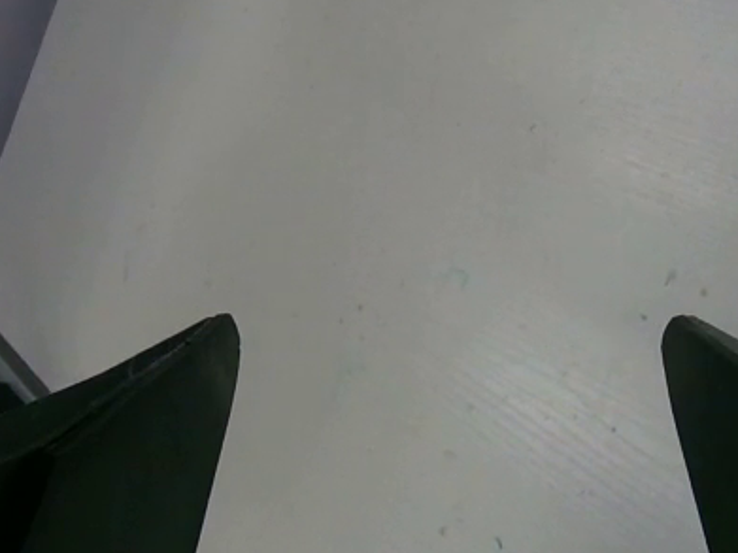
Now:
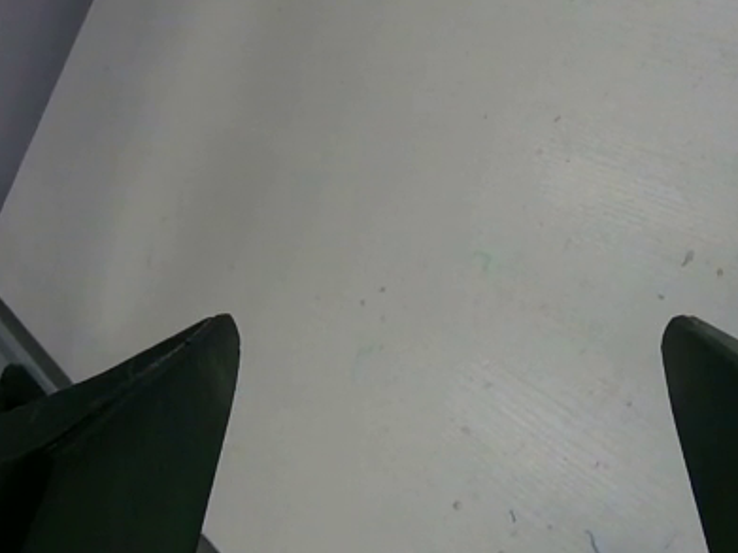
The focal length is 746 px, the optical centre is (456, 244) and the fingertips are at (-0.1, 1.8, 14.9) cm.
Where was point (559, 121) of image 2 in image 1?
[534, 130]
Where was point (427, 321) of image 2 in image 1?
[407, 341]
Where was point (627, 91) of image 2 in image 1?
[604, 98]
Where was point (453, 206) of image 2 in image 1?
[429, 220]
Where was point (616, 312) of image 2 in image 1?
[598, 333]
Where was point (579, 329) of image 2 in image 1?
[561, 350]
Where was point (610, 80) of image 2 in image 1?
[586, 86]
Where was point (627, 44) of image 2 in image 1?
[602, 47]
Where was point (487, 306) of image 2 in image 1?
[467, 326]
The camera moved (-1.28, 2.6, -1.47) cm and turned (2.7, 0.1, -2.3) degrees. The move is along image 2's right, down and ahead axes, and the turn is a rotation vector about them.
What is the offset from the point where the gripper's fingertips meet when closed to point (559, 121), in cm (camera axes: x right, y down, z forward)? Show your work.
In image 1: (534, 130)
Lens distortion: small
Without the rotation = (534, 130) rotated by (-2.7, -0.1, 2.3) degrees = (536, 169)
Parallax in y = 169 − 121 = 48 px
Pixels from centre = 169 − 244 = -75 px
Depth = (focal length × move down − pixels from centre × move ahead) ÷ parallax = (746 × 2.6 − (-75) × (-1.47)) ÷ 48 = (1939.6 − 110.25) ÷ 48 = 1829.35 ÷ 48 = 38.1 cm
Right of the camera = (x − centre x) × depth ÷ focal length = (559 − 456) × 38.1 ÷ 746 = 5.3 cm
Down from the camera = (y − centre y) × depth ÷ focal length = (121 − 244) × 38.1 ÷ 746 = -6.3 cm
Offset = (right, down, depth) − fingertips = (5.3, -6.3, 38.1) − (-0.1, 1.8, 14.9) = (5.4, -8.1, 23.2) cm
Would closing now pinch that exact spot? no
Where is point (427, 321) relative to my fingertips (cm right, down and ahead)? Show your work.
In image 1: (407, 341)
Lens distortion: small
Without the rotation = (407, 341) rotated by (-2.7, -0.1, 2.3) degrees = (401, 375)
Parallax in y = 375 − 321 = 54 px
Pixels from centre = 375 − 244 = 131 px
Depth = (focal length × move down − pixels from centre × move ahead) ÷ parallax = (746 × 2.6 − 131 × (-1.47)) ÷ 54 = (1939.6 − (-192.57)) ÷ 54 = 2132.17 ÷ 54 = 39.5 cm
Right of the camera = (x − centre x) × depth ÷ focal length = (427 − 456) × 39.5 ÷ 746 = -1.5 cm
Down from the camera = (y − centre y) × depth ÷ focal length = (321 − 244) × 39.5 ÷ 746 = 4.1 cm
Offset = (right, down, depth) − fingertips = (-1.5, 4.1, 39.5) − (-0.1, 1.8, 14.9) = (-1.4, 2.3, 24.6) cm
Would closing now pinch that exact spot? no
